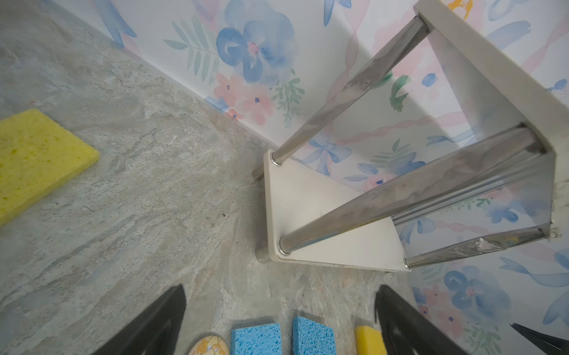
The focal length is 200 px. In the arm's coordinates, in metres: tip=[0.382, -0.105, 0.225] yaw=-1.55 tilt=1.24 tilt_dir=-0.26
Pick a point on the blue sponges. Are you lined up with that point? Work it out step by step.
Blue sponges: at (255, 338)
Spot straight below the gripper: (160, 330)
Gap right in the image ≈ 0.119 m
Gap up in the image ≈ -0.004 m
Image right, in the arm's axes = (cos(yaw), sin(yaw)) = (cos(-1.55), sin(-1.55)) = (0.021, -1.000)
Image up, in the arm's axes = (-sin(yaw), cos(yaw)) = (1.000, 0.021)
Move = gap right × image right + gap up × image up = 0.119 × (0.021, -1.000) + (-0.004) × (1.000, 0.021) = (-0.002, -0.119) m
Target = tip + move = (0.382, -0.105) + (-0.002, -0.119) = (0.380, -0.224) m
Distance to move = √((-0.002)² + (-0.119)²) = 0.119 m
Lined up (within 0.02 m)? 0.119 ≥ 0.02, so no
